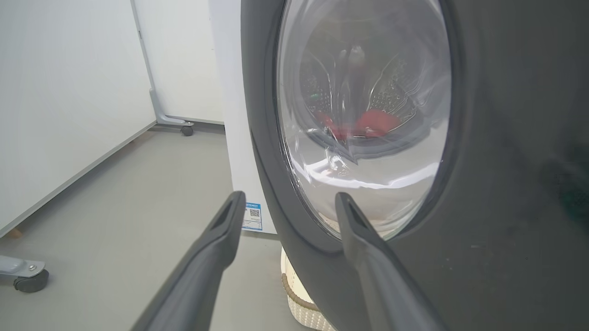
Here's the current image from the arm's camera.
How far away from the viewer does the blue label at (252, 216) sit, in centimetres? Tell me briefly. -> The blue label at (252, 216) sits 60.7 cm from the camera.
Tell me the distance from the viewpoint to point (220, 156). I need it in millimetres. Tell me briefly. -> Looking through the camera, point (220, 156) is about 1043 mm away.
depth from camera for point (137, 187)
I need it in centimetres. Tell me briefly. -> From where the picture was taken, point (137, 187) is about 81.4 cm away.
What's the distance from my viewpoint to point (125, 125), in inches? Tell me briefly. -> The depth of point (125, 125) is 37.0 in.
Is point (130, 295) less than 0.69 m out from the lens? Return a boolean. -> true
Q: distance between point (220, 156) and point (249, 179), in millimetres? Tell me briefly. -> The vector from point (220, 156) to point (249, 179) has a length of 565 mm.
